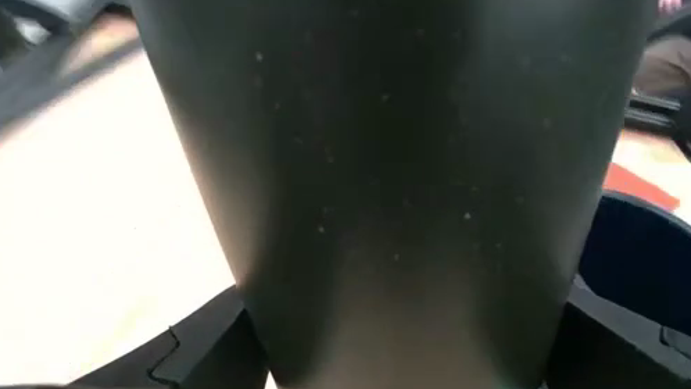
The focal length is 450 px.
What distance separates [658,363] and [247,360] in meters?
0.069

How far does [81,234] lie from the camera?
0.295m

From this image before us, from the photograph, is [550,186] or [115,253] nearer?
[550,186]

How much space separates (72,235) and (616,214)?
0.328 meters

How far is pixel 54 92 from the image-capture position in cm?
38.0

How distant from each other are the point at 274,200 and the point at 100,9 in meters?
0.527

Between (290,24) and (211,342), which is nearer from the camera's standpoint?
(290,24)

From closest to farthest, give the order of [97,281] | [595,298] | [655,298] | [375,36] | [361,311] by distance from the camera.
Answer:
[375,36], [361,311], [595,298], [655,298], [97,281]

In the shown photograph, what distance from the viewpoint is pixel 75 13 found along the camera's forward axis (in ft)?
1.460

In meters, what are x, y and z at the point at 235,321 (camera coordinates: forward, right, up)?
(0.080, -0.020, -0.023)

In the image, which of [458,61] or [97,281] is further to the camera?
[97,281]

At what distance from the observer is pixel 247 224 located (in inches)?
2.45

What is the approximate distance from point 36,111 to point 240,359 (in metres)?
0.372

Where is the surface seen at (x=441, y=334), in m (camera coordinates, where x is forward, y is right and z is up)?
(0.065, 0.014, -0.020)

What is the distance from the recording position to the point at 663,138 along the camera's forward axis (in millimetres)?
571

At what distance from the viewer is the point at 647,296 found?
0.239 metres

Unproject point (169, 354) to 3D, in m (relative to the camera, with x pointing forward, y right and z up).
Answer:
(0.066, -0.026, -0.024)

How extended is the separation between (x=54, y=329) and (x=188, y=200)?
11.9 cm

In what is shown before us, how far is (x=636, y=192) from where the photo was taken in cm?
44.8

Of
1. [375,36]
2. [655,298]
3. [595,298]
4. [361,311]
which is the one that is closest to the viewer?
[375,36]

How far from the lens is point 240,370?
8.2 cm

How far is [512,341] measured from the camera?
0.229 ft

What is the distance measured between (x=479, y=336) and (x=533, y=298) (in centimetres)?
1.0
